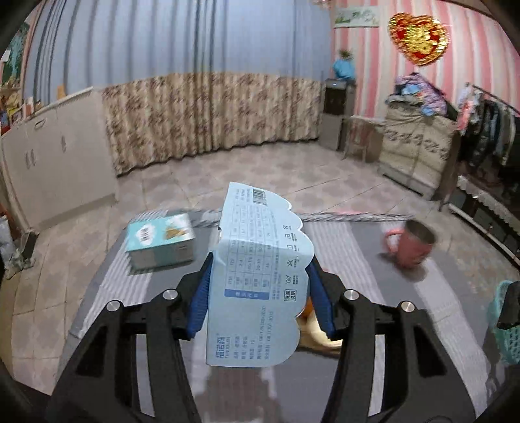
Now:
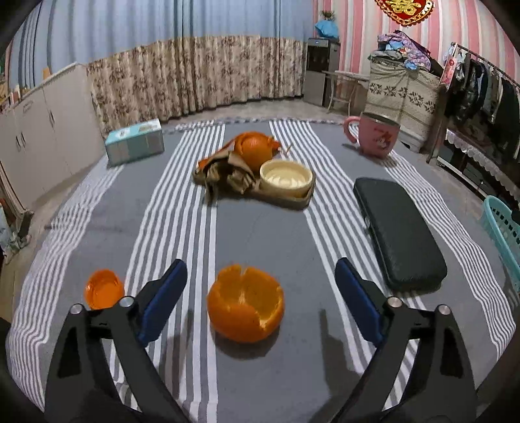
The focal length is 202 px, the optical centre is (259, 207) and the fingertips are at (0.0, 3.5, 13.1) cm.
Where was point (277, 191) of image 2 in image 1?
[328, 348]
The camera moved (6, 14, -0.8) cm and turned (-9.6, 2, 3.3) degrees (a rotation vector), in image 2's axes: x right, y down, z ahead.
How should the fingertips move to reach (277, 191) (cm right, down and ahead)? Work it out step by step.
In image 1: (328, 348)
Lens distortion: too large to triangulate
Depth by eye ≈ 21.2 cm
Right of the camera = (x - centre x) × depth / focal length = (277 - 259) × 21.2 / 202 = 1.9 cm
Down from the camera = (y - centre y) × depth / focal length = (191 - 207) × 21.2 / 202 = -1.7 cm
Offset = (right, down, depth) - fingertips = (1.9, -1.7, 21.2) - (0.0, 3.5, 13.1) = (1.9, -5.2, 8.1) cm
Would the fingertips close on that exact spot? no
